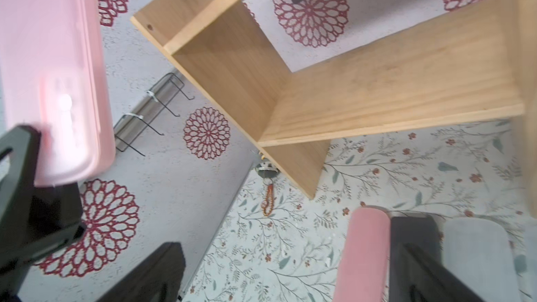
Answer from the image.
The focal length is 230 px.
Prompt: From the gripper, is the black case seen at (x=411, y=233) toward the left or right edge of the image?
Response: right

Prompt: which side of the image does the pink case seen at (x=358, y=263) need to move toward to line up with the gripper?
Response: left

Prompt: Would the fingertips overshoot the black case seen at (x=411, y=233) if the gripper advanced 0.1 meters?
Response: no

